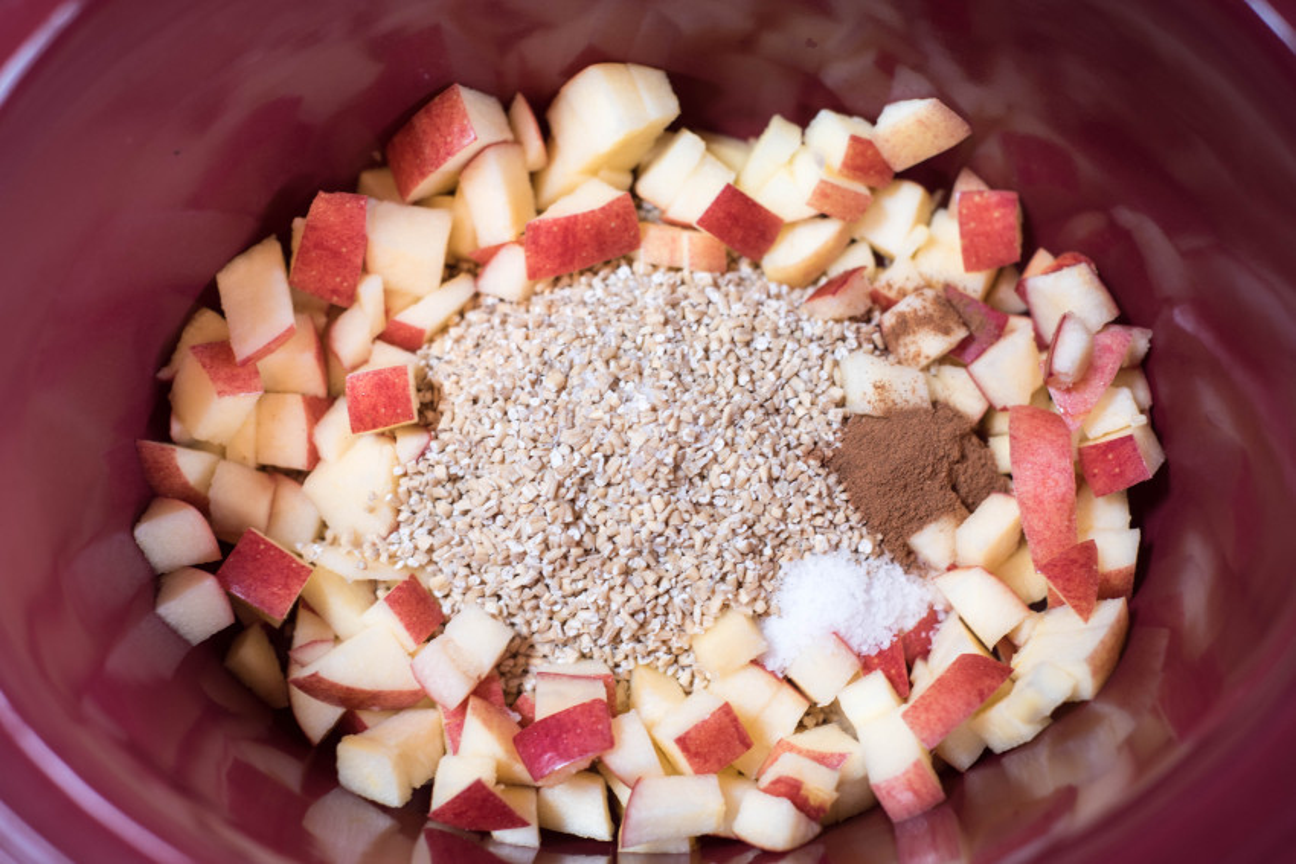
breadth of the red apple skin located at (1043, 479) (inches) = 0.5
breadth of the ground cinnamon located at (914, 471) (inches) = 1.3
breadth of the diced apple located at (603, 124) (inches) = 1.0
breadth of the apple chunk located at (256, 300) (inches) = 0.6
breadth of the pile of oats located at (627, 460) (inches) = 4.6
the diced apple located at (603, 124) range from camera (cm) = 33.3
